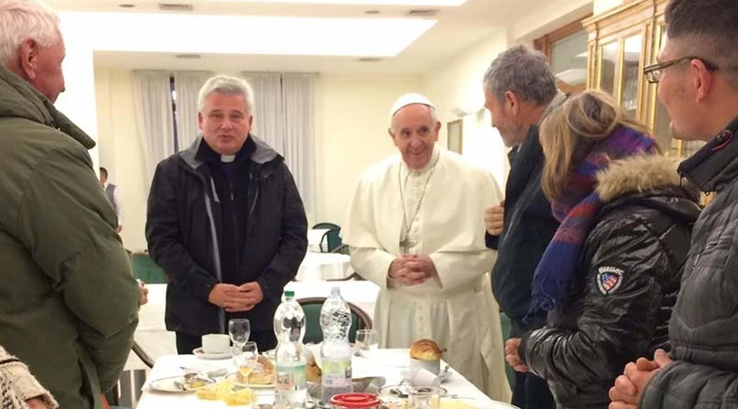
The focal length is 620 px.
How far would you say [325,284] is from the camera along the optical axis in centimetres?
451

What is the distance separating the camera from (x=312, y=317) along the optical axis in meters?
3.07

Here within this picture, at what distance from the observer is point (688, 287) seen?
1.08 metres

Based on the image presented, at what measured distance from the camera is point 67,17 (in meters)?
5.66

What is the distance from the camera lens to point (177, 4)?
507 centimetres

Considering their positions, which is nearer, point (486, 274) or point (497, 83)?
point (497, 83)

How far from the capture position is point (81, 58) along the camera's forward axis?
6.13 meters

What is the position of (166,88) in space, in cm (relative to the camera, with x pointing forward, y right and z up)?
(840, -279, 161)

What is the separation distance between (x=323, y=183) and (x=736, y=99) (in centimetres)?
802

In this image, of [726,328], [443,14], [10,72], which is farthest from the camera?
[443,14]

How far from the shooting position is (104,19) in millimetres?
5808

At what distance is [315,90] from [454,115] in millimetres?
2174

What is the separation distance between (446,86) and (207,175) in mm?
5991

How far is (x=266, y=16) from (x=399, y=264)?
378cm

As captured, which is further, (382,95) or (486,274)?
(382,95)

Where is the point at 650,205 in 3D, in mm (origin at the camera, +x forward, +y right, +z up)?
(1410, 638, -3)

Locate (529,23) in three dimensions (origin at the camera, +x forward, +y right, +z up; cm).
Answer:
(571, 148, 168)

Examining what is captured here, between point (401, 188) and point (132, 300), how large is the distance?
5.60 feet

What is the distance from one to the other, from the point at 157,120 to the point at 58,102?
2.98 meters

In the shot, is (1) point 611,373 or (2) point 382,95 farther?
(2) point 382,95

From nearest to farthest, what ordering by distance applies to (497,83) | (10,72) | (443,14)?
(10,72)
(497,83)
(443,14)

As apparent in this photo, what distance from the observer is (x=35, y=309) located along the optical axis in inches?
55.8

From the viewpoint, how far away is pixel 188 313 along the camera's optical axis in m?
2.53
